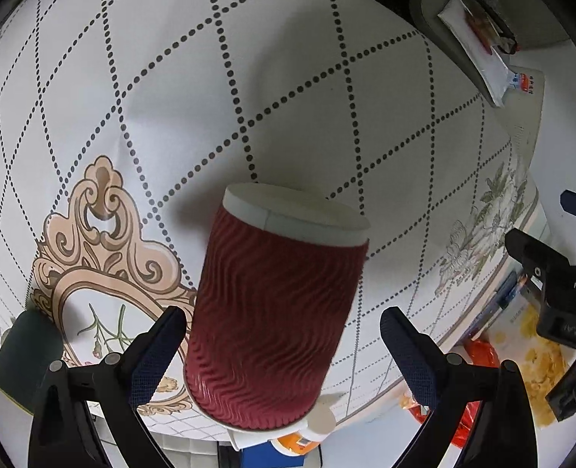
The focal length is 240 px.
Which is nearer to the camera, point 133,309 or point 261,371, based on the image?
point 261,371

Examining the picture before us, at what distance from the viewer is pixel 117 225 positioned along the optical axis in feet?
0.37

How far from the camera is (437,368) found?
6.1cm

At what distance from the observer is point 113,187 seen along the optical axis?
10.3 cm

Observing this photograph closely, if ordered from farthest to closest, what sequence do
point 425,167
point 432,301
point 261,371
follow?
point 432,301 → point 425,167 → point 261,371

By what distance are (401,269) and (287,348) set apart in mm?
134

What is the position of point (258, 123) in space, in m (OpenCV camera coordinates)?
(-0.014, -0.054, 0.105)

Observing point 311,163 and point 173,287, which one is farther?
point 173,287

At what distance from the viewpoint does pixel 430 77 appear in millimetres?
102

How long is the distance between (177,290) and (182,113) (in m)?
0.11

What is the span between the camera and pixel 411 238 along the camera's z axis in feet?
0.53

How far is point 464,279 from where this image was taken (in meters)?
0.21

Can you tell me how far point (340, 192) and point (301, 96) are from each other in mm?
58

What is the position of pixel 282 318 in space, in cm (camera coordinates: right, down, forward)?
(-0.2, 2.9, 7.7)

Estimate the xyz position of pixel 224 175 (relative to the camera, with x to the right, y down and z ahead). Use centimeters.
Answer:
(-3.2, -3.0, 11.5)

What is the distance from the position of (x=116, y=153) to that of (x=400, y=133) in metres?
0.16

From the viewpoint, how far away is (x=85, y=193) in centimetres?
10.0

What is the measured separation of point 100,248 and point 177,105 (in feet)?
0.33

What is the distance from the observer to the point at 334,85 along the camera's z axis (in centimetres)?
10.2

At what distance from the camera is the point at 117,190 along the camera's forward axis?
105 mm

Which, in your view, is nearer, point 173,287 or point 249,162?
point 249,162

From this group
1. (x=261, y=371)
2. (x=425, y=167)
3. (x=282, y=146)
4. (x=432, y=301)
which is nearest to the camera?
(x=261, y=371)

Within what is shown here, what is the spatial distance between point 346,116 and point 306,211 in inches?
2.58
